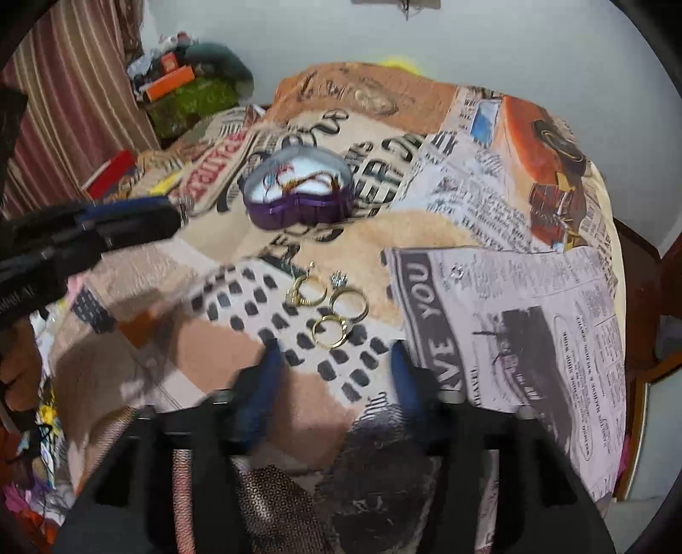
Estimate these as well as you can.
Camera-to-surface at 450,413 range?
(A) 3.4 centimetres
(B) 7.0 centimetres
(C) 1.6 centimetres
=> B
Report the point-to-point distance between the surface at 270,425 and the surface at 209,419.
(A) 4.8 centimetres
(B) 10.0 centimetres
(C) 2.3 centimetres
=> A
depth check: the surface at 121,342 beyond the surface at 218,264?
(A) No
(B) Yes
=> A
